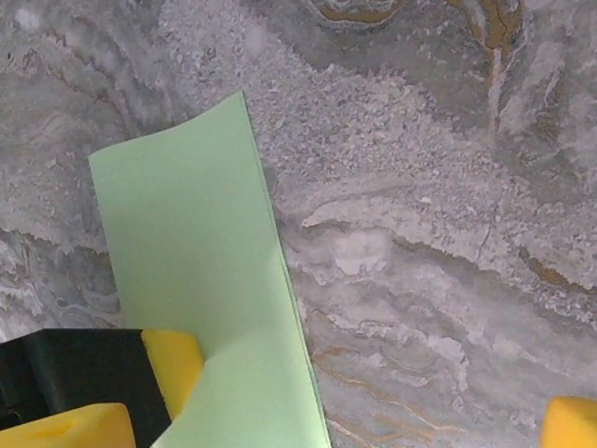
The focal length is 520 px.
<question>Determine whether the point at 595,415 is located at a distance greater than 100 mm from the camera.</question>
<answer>No.</answer>
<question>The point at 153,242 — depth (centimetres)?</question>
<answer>25.9 cm.</answer>
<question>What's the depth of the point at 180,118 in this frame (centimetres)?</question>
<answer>23.8 cm.</answer>
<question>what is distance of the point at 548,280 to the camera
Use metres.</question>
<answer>0.139 m.</answer>
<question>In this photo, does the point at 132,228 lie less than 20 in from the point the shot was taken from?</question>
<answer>Yes.</answer>
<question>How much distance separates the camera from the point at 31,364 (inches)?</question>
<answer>6.9 in.</answer>
